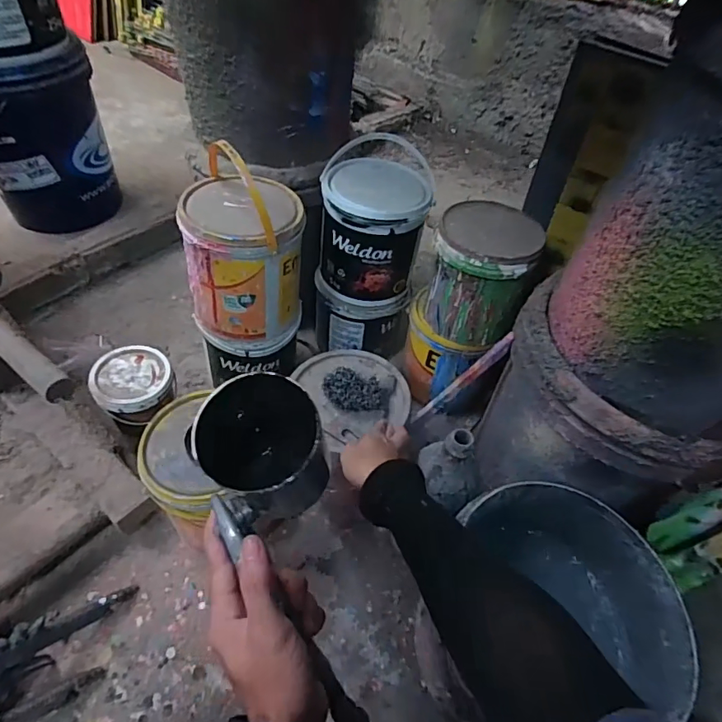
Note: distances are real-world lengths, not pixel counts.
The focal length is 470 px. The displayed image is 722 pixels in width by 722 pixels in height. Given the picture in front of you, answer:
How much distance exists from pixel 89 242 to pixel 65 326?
0.21 m

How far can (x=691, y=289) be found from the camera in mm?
384

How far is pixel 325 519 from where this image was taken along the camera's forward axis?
796 mm

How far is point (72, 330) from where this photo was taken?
1.05 m

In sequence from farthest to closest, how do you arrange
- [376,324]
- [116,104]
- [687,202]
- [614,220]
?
[116,104] > [376,324] > [614,220] > [687,202]

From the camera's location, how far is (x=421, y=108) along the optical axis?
183.0cm

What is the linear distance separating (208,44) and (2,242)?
90.7 centimetres

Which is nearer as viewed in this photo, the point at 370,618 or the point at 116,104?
the point at 370,618

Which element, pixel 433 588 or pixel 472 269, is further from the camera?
pixel 472 269

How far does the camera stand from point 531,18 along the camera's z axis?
153.6 cm

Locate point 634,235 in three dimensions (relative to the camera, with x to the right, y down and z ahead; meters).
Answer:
(0.239, -0.110, 0.414)

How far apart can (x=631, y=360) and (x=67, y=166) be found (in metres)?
1.24

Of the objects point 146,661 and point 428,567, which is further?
point 146,661

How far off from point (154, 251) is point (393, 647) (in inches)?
41.12

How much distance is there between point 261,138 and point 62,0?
222.8 centimetres

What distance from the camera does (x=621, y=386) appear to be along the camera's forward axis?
0.49 metres

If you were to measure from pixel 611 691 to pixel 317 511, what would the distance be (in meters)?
0.56

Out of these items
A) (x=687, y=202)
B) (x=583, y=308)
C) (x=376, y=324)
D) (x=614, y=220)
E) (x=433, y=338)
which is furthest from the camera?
(x=376, y=324)

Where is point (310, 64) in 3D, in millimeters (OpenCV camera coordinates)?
(-74, -430, 687)

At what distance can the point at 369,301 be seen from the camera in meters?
0.86

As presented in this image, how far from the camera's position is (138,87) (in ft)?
6.01

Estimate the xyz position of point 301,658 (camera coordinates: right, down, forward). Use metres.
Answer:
(-0.036, 0.178, 0.283)

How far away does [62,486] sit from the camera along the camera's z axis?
79.3 centimetres
